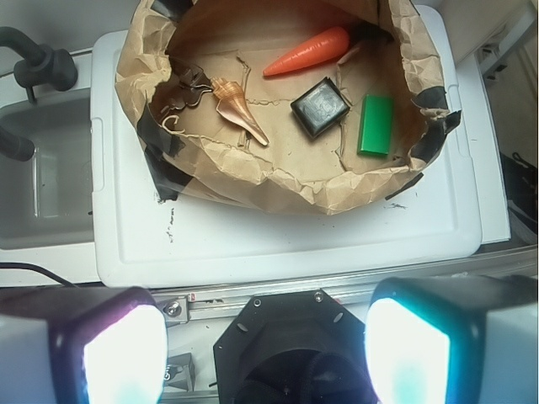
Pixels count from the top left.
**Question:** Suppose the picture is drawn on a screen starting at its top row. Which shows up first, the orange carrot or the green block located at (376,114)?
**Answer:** the orange carrot

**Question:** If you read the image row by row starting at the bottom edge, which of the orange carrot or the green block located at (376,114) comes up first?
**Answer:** the green block

